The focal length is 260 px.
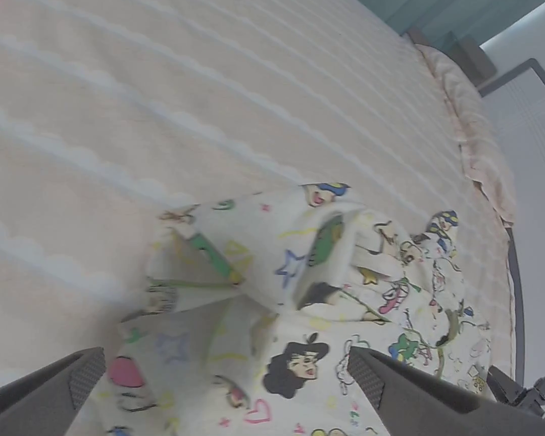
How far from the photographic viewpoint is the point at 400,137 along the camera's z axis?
18.15 inches

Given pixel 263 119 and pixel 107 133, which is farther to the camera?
pixel 263 119

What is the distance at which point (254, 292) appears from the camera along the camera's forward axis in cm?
17.5

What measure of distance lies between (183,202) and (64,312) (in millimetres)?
114

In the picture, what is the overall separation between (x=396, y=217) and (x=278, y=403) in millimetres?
281

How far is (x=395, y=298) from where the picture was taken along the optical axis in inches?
10.50

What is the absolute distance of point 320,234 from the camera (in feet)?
0.627

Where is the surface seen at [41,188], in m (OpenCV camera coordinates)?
(-0.154, -0.022, 0.133)

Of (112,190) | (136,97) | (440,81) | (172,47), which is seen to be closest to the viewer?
(112,190)

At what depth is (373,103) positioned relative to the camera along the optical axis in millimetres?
444

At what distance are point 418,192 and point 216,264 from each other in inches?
15.28

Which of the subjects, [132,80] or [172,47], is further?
[172,47]

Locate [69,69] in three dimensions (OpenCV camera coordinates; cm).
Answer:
(-17.1, -13.4, 16.7)

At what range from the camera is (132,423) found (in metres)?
0.111

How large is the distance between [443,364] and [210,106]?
1.466 feet

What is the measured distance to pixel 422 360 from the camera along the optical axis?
288 mm

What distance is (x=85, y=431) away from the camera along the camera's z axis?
4.02 inches

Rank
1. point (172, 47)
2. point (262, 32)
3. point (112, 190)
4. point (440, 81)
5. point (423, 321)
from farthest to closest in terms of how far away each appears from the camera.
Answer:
1. point (440, 81)
2. point (262, 32)
3. point (423, 321)
4. point (172, 47)
5. point (112, 190)

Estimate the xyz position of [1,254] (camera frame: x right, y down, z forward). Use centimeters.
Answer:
(-16.4, 2.2, 10.6)

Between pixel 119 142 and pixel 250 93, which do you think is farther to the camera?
pixel 250 93

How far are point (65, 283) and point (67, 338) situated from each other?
0.035m

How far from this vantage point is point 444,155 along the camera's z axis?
23.40 inches
